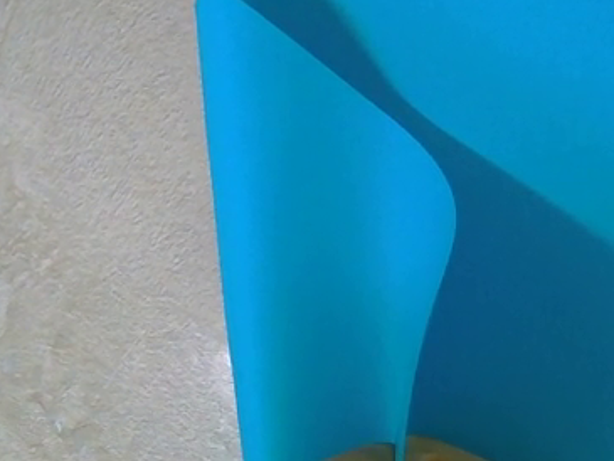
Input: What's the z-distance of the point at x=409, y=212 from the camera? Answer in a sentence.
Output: The point at x=409, y=212 has a depth from the camera of 3.7 inches.
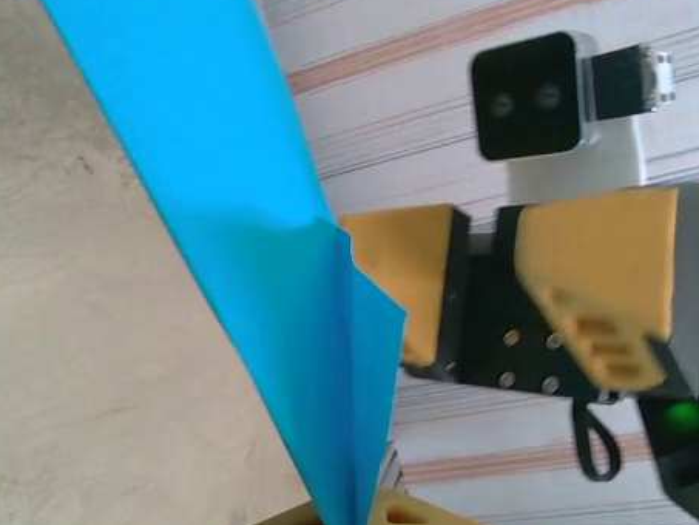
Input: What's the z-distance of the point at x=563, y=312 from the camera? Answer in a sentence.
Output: The point at x=563, y=312 has a depth from the camera of 5.4 inches.
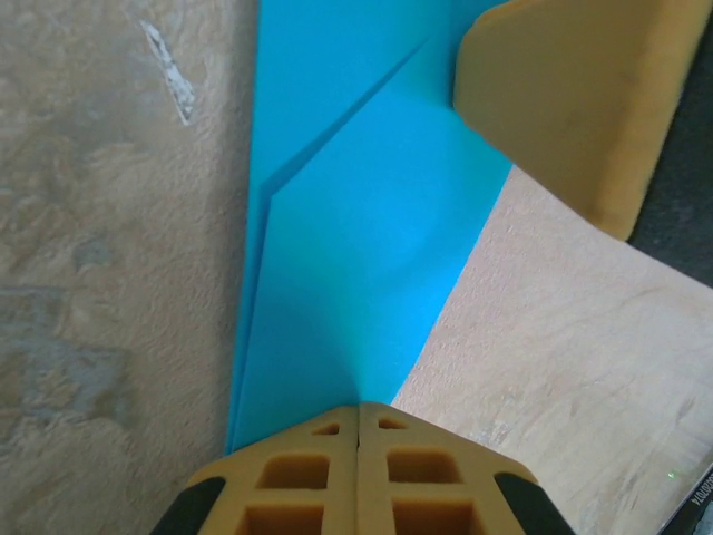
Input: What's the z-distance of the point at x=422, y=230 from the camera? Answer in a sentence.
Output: The point at x=422, y=230 has a depth from the camera of 3.5 inches.
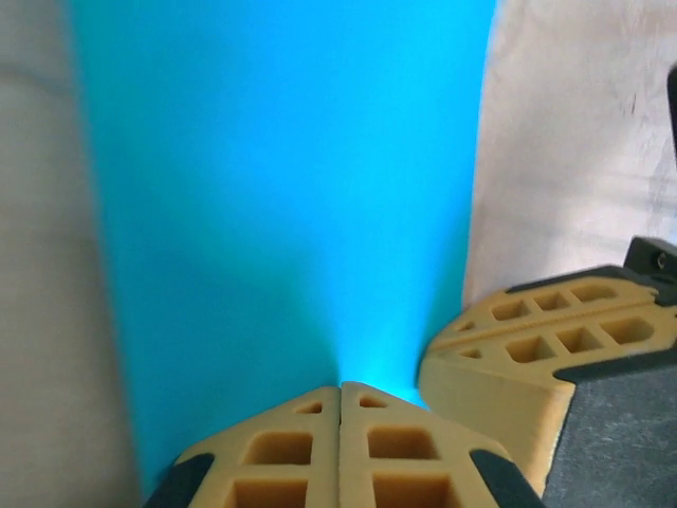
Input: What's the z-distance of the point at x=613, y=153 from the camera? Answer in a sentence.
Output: The point at x=613, y=153 has a depth from the camera of 8.4 inches.
